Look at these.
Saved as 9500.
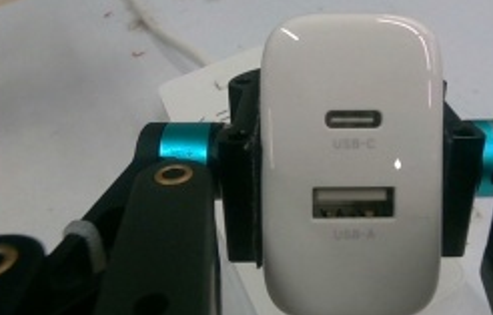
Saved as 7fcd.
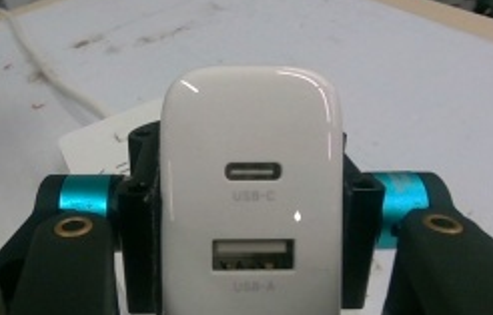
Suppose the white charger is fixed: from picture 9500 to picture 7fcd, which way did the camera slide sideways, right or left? right
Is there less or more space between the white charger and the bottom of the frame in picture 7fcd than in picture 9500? less
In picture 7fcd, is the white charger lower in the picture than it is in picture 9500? yes
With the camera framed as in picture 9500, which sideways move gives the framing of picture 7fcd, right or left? right
